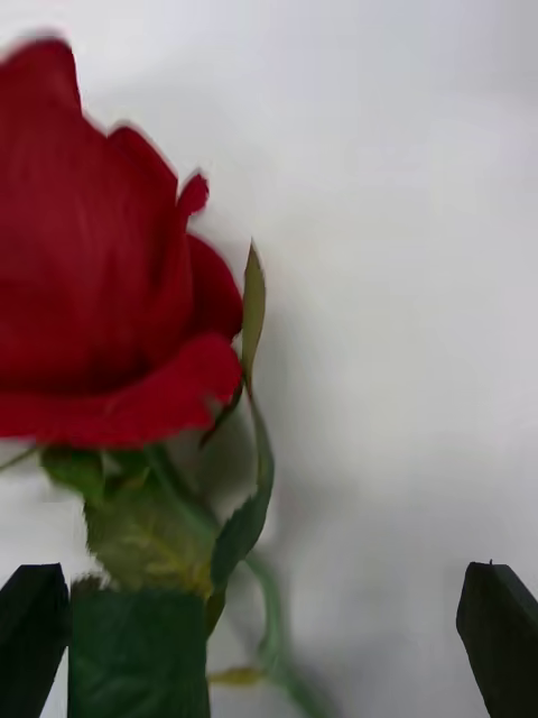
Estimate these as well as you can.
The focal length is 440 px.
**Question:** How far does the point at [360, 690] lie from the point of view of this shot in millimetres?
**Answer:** 120 millimeters

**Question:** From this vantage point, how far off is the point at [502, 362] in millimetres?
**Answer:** 126 millimeters

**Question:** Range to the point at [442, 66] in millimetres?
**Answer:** 131 millimeters

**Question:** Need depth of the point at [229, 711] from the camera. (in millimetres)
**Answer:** 120 millimeters

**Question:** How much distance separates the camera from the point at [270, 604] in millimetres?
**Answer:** 120 millimeters

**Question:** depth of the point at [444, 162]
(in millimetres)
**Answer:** 129 millimeters

